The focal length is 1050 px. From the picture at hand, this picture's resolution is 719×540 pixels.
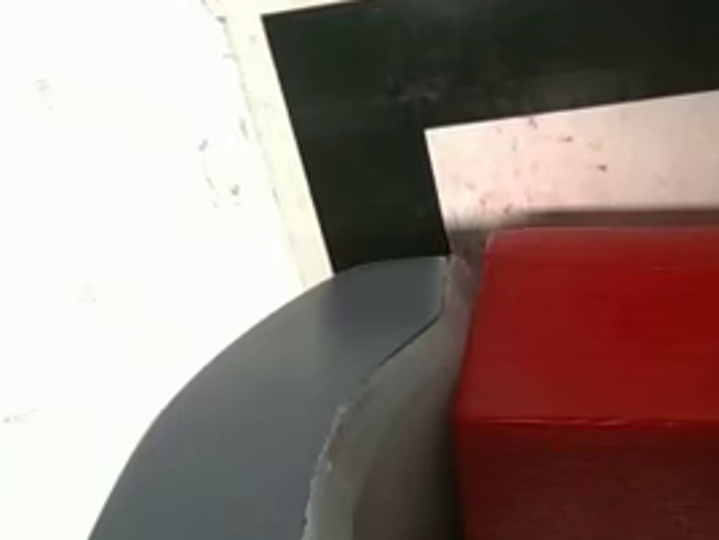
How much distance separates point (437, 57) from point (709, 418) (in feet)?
0.201

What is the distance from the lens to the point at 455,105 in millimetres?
142

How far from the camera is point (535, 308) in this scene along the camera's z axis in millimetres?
124

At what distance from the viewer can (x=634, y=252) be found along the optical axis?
133 mm

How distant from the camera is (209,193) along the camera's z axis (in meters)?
0.156

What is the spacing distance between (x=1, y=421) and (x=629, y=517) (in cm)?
11.8

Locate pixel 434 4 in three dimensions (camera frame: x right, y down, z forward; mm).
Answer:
(10, -33, 136)

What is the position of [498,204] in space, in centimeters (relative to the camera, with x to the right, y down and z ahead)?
(2.0, -0.9, 14.7)

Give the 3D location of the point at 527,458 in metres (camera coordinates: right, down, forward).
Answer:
(0.018, 0.020, 0.110)

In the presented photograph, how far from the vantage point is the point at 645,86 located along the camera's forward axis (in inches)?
5.32

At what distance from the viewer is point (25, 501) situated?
0.195 meters

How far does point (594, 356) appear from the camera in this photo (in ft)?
0.378

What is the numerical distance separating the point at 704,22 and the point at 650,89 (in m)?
0.011

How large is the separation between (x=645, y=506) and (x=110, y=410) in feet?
0.332

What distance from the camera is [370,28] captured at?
13.9 cm

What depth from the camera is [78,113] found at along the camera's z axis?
153mm

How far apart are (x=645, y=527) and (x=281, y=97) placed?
0.075 m

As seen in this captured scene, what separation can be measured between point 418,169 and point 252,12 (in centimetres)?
3.0
